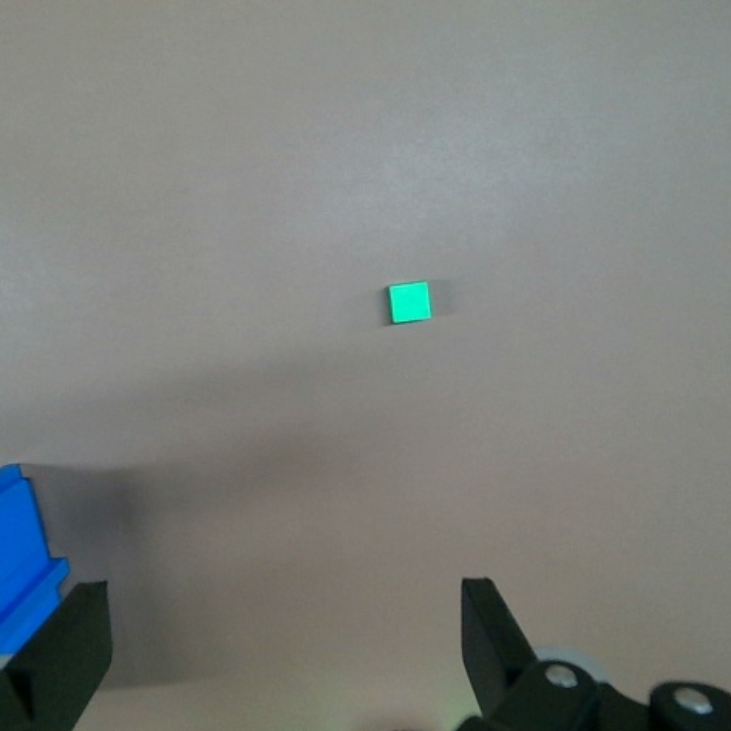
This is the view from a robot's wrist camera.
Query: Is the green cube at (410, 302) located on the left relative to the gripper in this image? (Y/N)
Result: N
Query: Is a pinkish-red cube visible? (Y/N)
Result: N
